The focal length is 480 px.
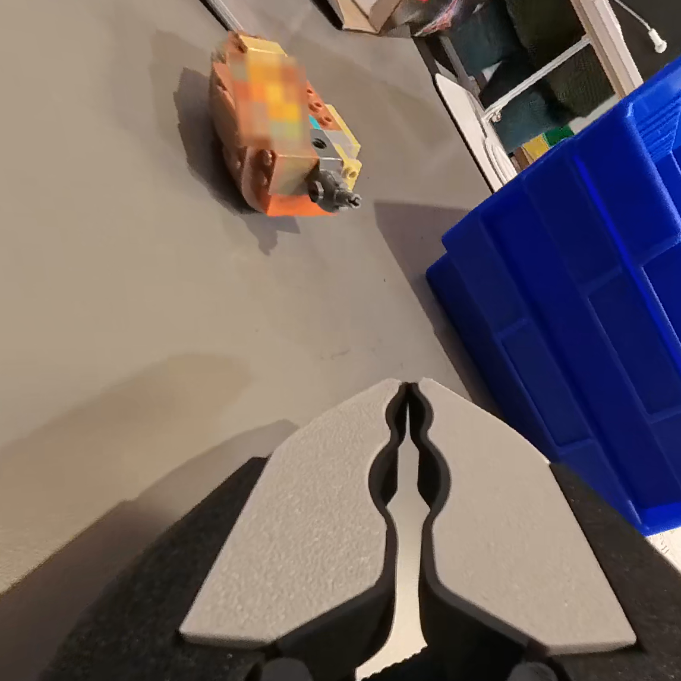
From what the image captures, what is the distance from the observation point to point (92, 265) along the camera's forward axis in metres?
0.146

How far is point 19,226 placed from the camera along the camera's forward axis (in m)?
0.138

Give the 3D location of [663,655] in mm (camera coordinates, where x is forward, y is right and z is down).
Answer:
(51, 43, 41)

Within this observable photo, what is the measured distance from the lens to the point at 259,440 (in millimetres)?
152

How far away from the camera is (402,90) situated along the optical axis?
43.7 centimetres

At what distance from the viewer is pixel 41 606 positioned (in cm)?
9.6

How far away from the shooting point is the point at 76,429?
119mm

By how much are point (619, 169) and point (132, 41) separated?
0.202 m

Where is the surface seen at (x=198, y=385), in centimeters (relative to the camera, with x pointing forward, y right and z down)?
(14.8, -3.9, 1.5)

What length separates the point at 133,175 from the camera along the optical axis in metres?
0.173

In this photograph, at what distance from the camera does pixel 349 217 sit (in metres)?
0.264

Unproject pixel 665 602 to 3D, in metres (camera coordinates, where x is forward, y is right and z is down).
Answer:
(0.058, 0.047, 0.038)

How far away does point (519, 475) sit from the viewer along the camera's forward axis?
86 millimetres
